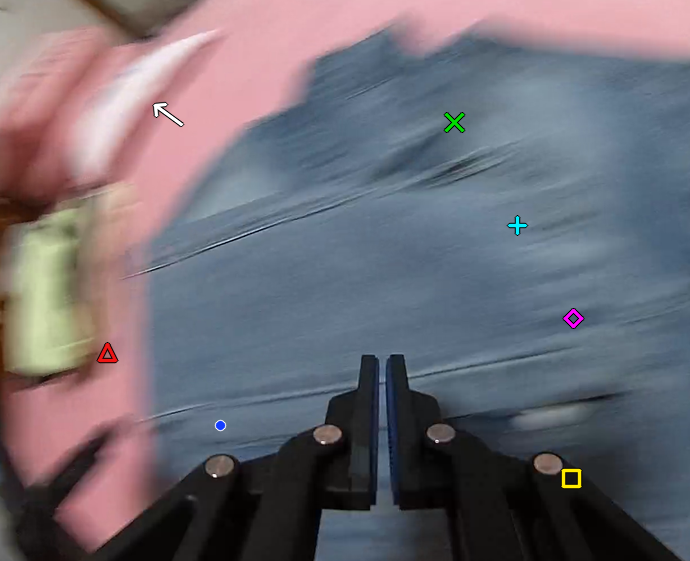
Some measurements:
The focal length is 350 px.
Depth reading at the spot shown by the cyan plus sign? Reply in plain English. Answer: It's about 17.7 cm away.
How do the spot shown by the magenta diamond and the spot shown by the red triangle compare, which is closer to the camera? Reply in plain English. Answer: I'd say the spot shown by the magenta diamond.
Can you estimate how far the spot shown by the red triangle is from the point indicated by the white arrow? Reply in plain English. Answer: Looks like 50.1 cm.
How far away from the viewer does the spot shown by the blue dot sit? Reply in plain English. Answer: The camera is 24.4 cm from the spot shown by the blue dot.
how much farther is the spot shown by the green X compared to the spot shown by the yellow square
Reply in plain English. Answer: Roughly 15.8 cm farther from the camera.
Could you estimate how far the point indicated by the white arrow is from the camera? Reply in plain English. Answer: Roughly 58.2 cm.
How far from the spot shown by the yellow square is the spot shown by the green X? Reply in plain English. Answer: It's about 22.1 cm.
